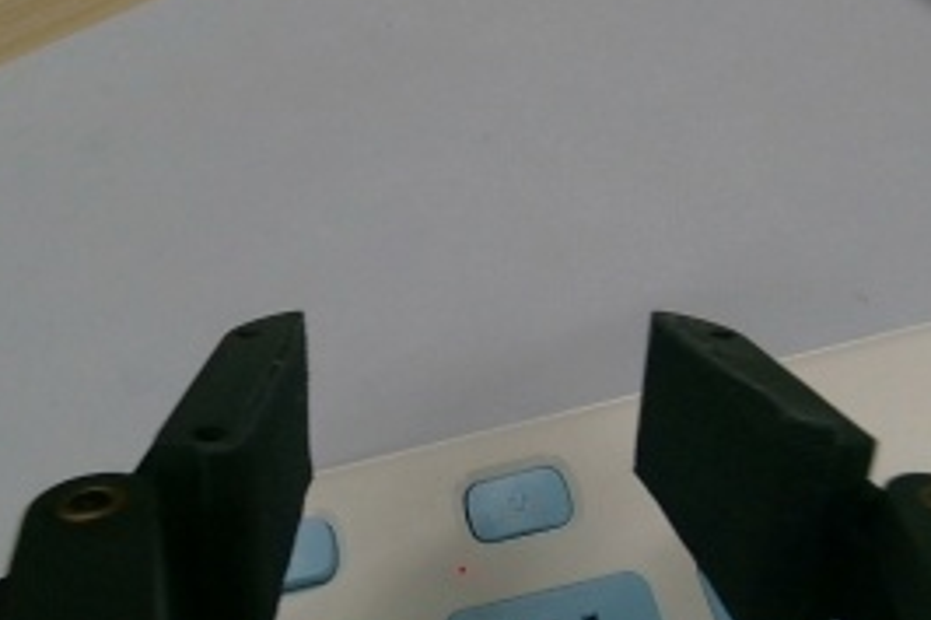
the blue button at (519, 506) physical width ... 1.0 centimetres
the blue button at (519, 506) end-to-end length ... 1.8 centimetres
